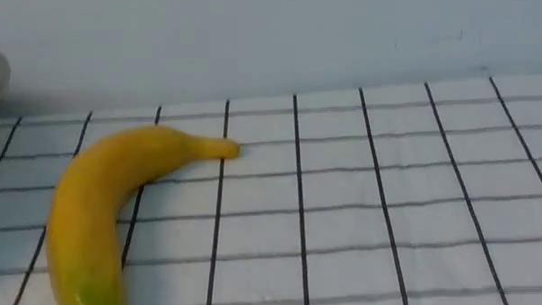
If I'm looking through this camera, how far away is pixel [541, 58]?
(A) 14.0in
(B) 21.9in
B
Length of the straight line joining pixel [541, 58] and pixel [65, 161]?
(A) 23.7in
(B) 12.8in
B
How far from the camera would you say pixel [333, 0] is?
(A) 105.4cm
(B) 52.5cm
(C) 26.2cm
B
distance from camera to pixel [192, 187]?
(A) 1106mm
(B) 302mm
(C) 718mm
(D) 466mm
D
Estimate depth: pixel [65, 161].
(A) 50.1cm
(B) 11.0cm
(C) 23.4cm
A
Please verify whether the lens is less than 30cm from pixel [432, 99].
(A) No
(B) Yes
A
